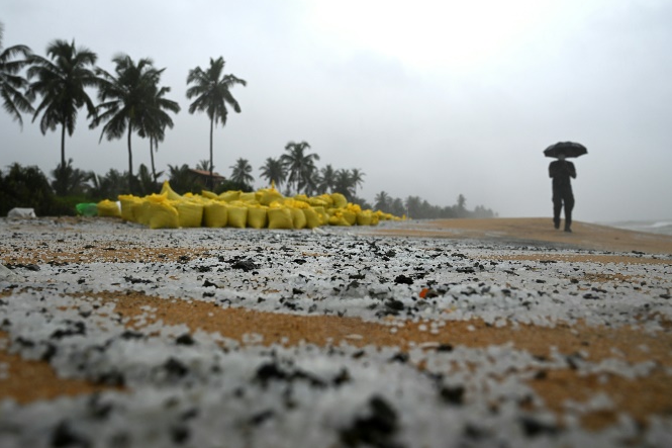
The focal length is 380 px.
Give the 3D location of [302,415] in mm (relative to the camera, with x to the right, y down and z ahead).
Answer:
(-67, 384, 742)

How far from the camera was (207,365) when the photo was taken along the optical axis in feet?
3.03

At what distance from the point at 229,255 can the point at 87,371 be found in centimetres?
245

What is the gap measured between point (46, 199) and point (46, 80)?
10202mm

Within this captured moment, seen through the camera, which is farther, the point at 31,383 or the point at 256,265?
the point at 256,265

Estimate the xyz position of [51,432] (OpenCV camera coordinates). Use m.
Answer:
(-0.51, 0.38, 0.65)

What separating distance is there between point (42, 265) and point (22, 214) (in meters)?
9.17

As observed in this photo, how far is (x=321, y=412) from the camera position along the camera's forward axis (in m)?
0.75

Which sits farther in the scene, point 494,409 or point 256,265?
point 256,265

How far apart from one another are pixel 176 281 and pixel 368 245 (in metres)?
2.96

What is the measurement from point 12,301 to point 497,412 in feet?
5.94

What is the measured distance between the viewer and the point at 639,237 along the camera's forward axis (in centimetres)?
1015

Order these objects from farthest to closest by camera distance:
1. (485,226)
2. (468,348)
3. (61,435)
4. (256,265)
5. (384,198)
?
(384,198) > (485,226) > (256,265) > (468,348) > (61,435)

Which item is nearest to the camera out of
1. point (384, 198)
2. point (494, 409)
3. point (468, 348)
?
point (494, 409)

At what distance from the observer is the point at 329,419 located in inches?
28.9

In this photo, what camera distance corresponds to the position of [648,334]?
4.29 ft

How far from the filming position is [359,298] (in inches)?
71.3

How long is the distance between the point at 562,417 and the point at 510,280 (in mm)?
1592

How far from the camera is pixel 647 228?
22857 mm

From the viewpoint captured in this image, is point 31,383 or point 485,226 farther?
point 485,226

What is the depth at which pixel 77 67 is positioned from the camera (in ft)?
61.9

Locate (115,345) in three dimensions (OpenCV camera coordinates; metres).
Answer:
(-0.62, 0.34, 1.03)

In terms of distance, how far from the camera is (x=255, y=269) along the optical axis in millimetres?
2575
